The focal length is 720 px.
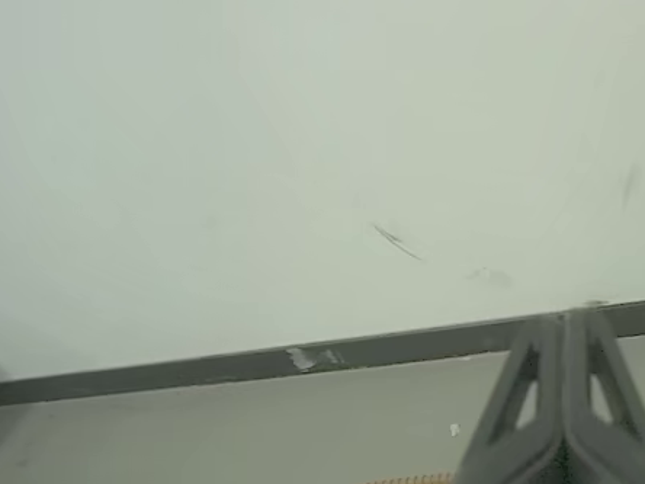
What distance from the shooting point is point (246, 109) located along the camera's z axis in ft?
2.380

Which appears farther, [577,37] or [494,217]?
[494,217]

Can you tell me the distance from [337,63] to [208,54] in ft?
0.399

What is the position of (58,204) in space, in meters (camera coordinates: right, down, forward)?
(-0.279, -0.038, 0.906)

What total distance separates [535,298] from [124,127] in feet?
1.454

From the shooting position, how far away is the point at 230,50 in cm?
69.2

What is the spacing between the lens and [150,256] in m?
0.904

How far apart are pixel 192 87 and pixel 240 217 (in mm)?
143

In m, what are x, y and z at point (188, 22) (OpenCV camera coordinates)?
(-0.108, -0.188, 0.693)

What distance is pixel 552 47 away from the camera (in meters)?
0.565

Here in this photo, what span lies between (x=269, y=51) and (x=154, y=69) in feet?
0.396

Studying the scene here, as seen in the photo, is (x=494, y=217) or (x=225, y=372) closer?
(x=494, y=217)

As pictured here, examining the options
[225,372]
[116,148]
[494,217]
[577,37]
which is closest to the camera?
[577,37]

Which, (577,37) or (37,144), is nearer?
(577,37)

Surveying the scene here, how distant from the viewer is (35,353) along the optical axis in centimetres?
111.5

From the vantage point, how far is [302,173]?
745mm

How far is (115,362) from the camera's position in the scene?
106.4 centimetres

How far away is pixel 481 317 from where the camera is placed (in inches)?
30.39

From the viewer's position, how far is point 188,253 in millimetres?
878

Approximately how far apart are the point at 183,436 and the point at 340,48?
53.0 cm

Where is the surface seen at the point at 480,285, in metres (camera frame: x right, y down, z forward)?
(0.164, 0.044, 0.746)

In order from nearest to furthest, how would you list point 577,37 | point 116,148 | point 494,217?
point 577,37, point 494,217, point 116,148

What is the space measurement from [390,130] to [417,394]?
305 millimetres
